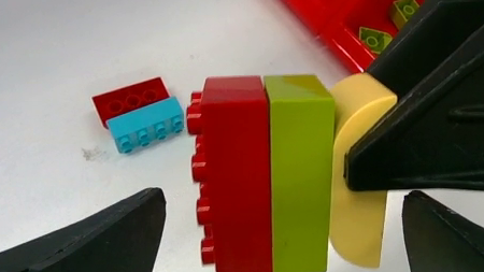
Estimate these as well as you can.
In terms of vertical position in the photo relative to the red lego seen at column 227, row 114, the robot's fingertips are further down.
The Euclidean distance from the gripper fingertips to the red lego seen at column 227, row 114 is 4.4 cm.
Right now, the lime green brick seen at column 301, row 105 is 4.3 cm from the gripper tips.
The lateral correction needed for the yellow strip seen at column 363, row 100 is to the right.
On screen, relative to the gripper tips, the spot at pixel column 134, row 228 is lower.
